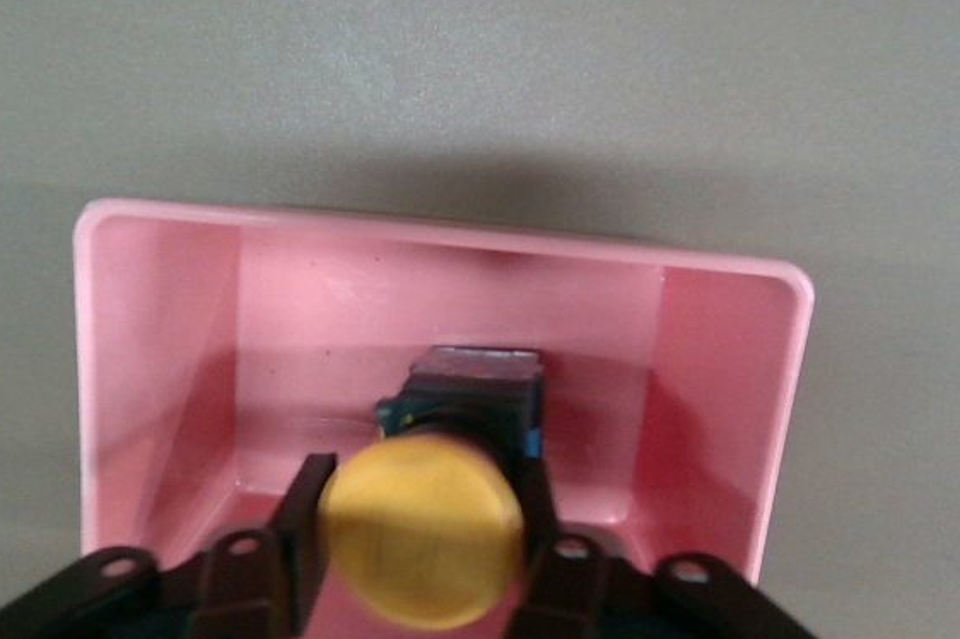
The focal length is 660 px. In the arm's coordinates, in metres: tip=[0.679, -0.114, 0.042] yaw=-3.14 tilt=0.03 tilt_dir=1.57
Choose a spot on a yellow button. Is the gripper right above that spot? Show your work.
Yellow button: pixel (426, 528)
Where the gripper would land: (428, 496)
Gap right in the picture ≈ 0.002 m
Gap up in the picture ≈ 0.017 m, ignoring height (the point only appears below the landing spot because of the viewpoint)
Picture right, in the arm's axes = (cos(yaw), sin(yaw)) = (cos(-3.14), sin(-3.14)) = (-1.000, -0.002)
Picture up, in the arm's axes = (-sin(yaw), cos(yaw)) = (0.002, -1.000)
Move = gap right · picture right + gap up · picture up = 0.002 · (-1.000, -0.002) + 0.017 · (0.002, -1.000) = (-0.002, -0.017) m
New position = tip + move = (0.679, -0.114) + (-0.002, -0.017) = (0.677, -0.131) m
Distance to move = √((-0.002)² + (-0.017)²) = 0.017 m
Lined up (within 0.02 m)? 0.017 < 0.02, so yes
